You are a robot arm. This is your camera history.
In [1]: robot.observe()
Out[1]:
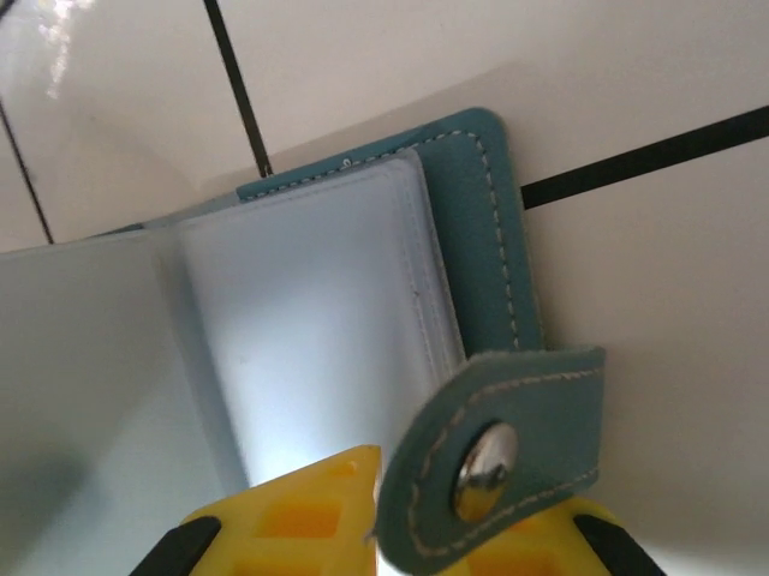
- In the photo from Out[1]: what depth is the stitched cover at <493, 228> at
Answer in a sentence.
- The estimated depth of the stitched cover at <493, 228> from the camera is 7.8 cm.
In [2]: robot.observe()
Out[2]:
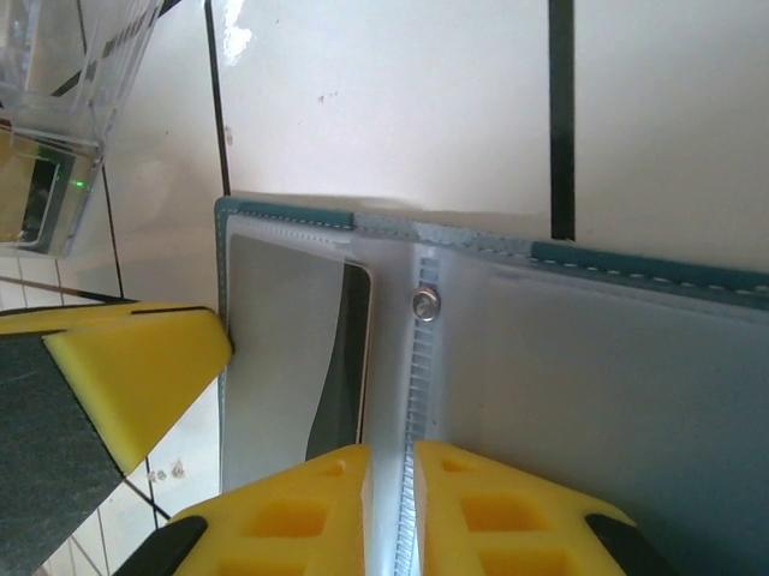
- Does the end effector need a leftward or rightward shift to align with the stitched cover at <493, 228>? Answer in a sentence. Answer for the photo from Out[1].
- The stitched cover at <493, 228> is positioned to the gripper's right.
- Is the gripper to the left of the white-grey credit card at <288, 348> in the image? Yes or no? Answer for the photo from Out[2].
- No.
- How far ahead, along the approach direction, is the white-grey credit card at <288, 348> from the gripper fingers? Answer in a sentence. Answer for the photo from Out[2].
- Moving straight along its axis, the tool tip reaches the level of the white-grey credit card at <288, 348> after 3.8 cm.
